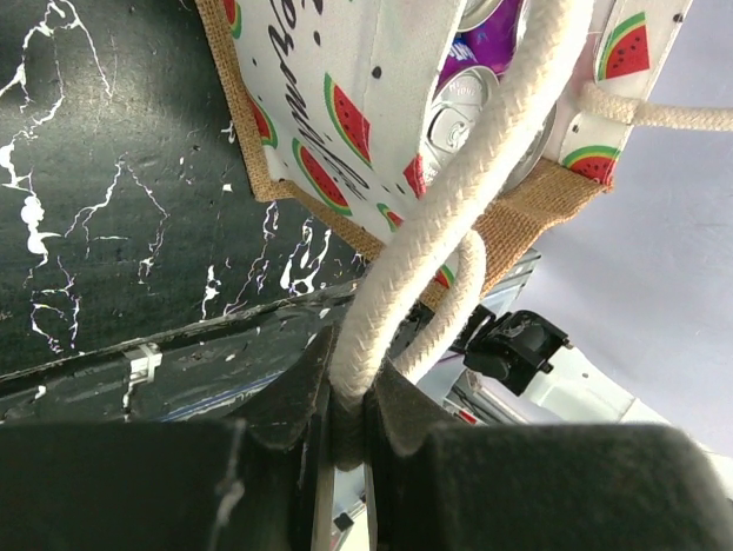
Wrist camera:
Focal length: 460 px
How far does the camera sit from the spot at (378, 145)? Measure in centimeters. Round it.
Maybe 15 cm.
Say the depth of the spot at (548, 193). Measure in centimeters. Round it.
Roughly 25 cm.
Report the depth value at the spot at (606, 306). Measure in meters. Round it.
It's roughly 0.74 m from the lens.
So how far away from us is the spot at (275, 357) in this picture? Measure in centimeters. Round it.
It's 40 cm away.
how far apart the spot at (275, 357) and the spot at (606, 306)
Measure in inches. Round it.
My estimate is 23 in.
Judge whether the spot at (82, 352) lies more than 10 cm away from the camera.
yes
